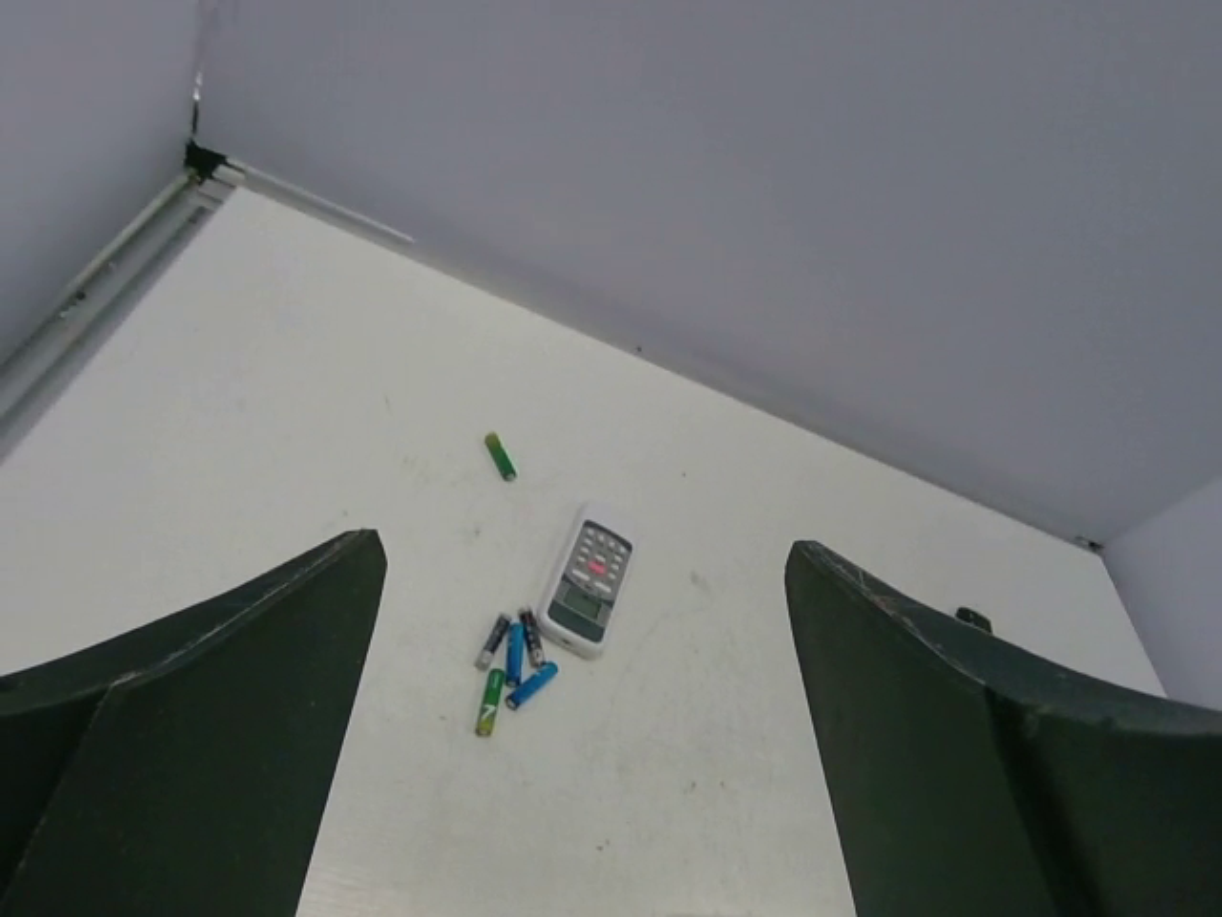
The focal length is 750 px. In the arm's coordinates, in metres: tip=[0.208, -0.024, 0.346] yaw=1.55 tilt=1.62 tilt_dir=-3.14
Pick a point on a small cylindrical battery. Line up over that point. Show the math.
Small cylindrical battery: at (499, 631)
Going straight down, the gripper lands at: (307, 905)
Offset right in the image ≈ 0.079 m
Offset up in the image ≈ 0.174 m
Image right, in the arm's axes = (cos(yaw), sin(yaw)) = (cos(1.55), sin(1.55)) = (0.021, 1.000)
Image up, in the arm's axes = (-sin(yaw), cos(yaw)) = (-1.000, 0.021)
Move = offset right × image right + offset up × image up = 0.079 × (0.021, 1.000) + 0.174 × (-1.000, 0.021) = (-0.172, 0.083) m
Target = tip + move = (0.208, -0.024) + (-0.172, 0.083) = (0.036, 0.059) m
Distance to move = √((-0.172)² + 0.083²) = 0.191 m
Lined up to begin with (within 0.02 m)? 0.191 ≥ 0.02, so no
